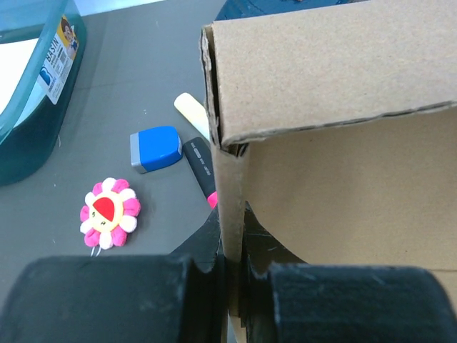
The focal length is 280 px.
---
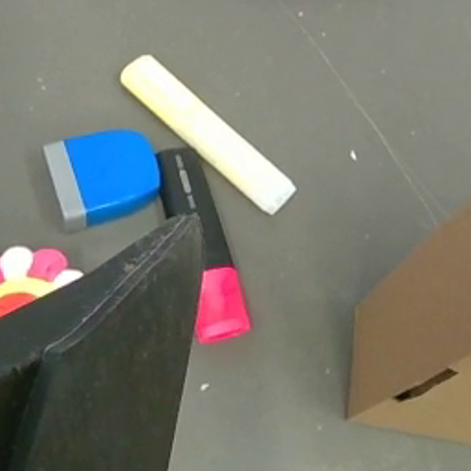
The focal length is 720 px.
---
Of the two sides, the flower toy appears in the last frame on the left.
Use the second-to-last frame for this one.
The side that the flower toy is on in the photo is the left.
